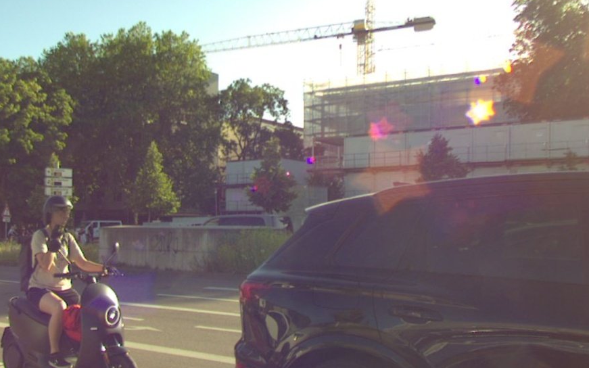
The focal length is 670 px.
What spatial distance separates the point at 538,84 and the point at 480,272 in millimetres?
60797

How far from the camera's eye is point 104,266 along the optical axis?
566 centimetres

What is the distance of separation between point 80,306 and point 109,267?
0.43 m

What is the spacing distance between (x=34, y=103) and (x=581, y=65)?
45726mm

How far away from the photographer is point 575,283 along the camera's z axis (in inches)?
119

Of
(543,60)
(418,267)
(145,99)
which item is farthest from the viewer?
(145,99)

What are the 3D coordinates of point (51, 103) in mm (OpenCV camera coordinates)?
(-24140, -7787, 64437)

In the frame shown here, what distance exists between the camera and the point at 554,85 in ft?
195

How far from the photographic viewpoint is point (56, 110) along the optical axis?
71779mm

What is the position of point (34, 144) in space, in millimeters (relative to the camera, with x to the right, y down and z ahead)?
(-24246, -3668, 60002)

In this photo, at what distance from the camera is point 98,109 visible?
2983 inches

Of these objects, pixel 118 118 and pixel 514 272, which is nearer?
pixel 514 272

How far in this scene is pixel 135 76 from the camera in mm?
77332

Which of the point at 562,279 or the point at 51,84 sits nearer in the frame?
the point at 562,279

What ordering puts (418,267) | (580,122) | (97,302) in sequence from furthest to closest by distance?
(580,122) > (97,302) > (418,267)

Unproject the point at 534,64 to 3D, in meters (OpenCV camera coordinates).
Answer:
(20.25, -10.00, 63.25)

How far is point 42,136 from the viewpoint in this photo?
214 ft

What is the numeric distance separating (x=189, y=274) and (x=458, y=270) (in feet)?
43.7

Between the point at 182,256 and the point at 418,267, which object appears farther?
the point at 182,256

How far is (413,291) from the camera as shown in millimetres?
3294

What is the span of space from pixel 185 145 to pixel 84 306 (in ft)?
243

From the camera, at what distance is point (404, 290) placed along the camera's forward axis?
3302 millimetres

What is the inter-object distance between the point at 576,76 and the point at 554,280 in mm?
56346
